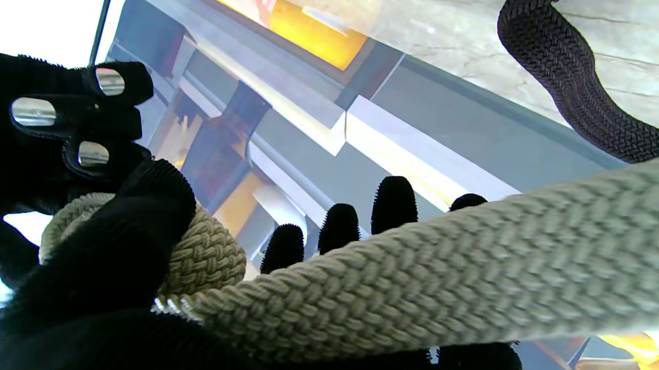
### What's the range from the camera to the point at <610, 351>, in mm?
272 millimeters

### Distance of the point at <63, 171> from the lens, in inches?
6.4 inches

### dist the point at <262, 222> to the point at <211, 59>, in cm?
40.8 centimeters

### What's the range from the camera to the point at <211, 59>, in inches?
26.1 inches

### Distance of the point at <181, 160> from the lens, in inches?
26.0 inches

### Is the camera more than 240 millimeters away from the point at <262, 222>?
yep

